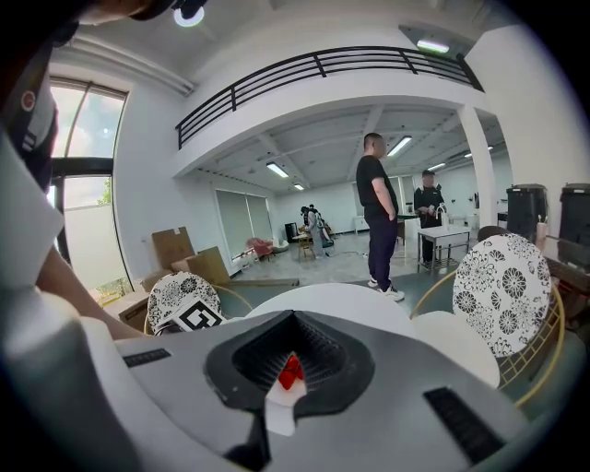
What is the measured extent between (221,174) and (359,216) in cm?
503.0

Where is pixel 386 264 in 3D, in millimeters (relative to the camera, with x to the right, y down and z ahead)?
(811, 205, 1097)

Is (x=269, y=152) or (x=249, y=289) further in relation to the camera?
(x=269, y=152)

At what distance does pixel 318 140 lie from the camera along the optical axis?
2.555 meters

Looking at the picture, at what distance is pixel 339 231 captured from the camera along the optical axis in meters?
5.580

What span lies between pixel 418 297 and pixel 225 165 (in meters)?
4.057

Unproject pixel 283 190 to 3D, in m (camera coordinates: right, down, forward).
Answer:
(-0.482, -2.125, 5.652)

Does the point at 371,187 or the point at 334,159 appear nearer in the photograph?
the point at 371,187

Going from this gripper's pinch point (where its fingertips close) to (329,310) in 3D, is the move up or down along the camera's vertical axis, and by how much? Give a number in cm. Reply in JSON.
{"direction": "down", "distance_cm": 15.7}

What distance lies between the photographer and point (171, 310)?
19.05 inches

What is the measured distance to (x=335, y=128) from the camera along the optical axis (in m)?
2.157

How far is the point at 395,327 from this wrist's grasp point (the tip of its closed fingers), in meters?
0.311

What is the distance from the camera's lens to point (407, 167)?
4.146 meters

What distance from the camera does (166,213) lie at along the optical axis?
6.520 feet

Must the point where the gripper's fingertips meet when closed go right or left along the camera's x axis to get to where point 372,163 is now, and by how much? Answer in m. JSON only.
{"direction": "right", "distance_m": 0.641}

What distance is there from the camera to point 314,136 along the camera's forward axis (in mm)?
2401

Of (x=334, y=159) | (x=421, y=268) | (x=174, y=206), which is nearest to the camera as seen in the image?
(x=421, y=268)

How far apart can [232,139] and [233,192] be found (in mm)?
2391

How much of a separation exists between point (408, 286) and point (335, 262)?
1929 mm

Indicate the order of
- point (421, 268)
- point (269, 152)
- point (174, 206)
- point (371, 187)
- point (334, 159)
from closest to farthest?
point (371, 187) → point (421, 268) → point (174, 206) → point (269, 152) → point (334, 159)

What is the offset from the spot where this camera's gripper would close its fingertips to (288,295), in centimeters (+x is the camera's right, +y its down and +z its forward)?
(-2.0, 16.0, 41.7)

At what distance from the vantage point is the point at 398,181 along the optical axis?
5.020m

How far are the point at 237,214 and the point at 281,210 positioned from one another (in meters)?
2.093

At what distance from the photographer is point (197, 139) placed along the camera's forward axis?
1.727 meters

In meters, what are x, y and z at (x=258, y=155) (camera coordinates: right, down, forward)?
(-0.797, -1.879, 2.730)

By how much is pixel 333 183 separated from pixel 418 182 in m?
3.827

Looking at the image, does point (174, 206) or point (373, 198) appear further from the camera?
point (174, 206)
